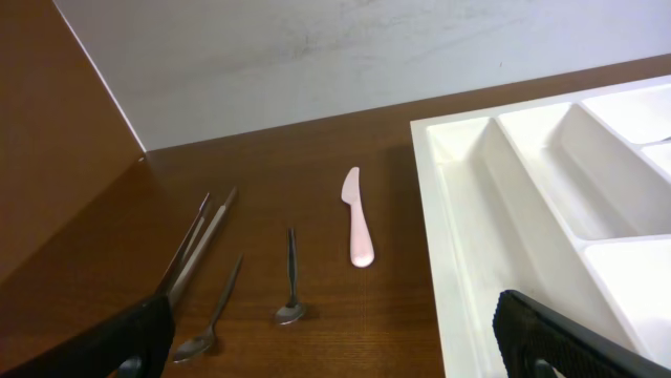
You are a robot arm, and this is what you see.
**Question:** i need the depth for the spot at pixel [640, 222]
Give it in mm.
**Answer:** 271 mm

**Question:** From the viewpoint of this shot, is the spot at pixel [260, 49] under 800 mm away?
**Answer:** yep

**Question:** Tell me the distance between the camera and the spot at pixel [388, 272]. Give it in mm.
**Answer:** 298 mm

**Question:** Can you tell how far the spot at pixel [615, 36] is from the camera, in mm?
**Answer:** 495 mm

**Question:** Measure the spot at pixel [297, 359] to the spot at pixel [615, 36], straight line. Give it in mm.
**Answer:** 613 mm

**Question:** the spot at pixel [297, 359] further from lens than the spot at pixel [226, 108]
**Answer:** nope

